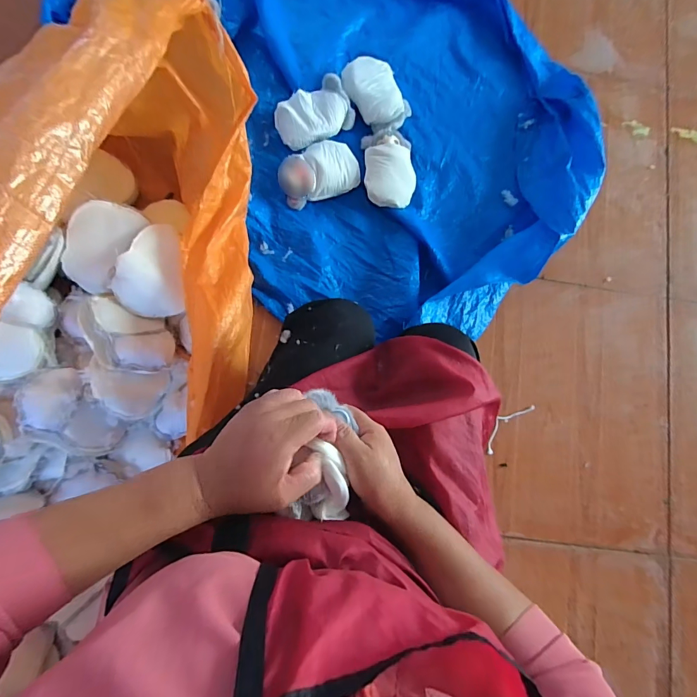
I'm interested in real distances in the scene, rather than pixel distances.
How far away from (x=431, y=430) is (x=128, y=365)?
551mm

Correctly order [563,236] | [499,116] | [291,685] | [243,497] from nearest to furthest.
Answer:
[291,685], [243,497], [563,236], [499,116]

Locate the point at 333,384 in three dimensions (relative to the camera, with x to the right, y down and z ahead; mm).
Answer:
(-20, 47, 494)

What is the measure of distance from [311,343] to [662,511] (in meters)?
0.913

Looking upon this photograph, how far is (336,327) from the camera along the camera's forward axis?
54.3 cm

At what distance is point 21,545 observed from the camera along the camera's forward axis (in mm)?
265

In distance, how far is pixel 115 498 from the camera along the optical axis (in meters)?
0.293

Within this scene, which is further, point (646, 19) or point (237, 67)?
point (646, 19)

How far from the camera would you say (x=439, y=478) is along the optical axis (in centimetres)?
44.4

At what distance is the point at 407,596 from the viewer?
0.254 metres

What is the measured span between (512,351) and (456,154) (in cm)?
50.3

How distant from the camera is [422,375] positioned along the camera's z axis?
0.485 metres

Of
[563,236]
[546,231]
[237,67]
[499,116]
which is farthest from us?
[499,116]

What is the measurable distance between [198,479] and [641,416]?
3.272 ft

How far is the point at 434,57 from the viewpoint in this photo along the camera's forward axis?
0.972 m

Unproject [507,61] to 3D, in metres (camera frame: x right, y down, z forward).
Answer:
(0.404, -0.728, 0.972)

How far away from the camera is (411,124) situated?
945 millimetres

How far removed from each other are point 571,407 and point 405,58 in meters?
0.951

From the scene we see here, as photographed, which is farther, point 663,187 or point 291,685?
point 663,187

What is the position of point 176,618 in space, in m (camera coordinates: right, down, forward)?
(-0.096, 0.151, 0.214)

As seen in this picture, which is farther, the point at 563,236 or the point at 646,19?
the point at 646,19

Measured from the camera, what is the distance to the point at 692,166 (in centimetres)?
98.2

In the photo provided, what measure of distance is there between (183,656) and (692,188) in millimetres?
1376
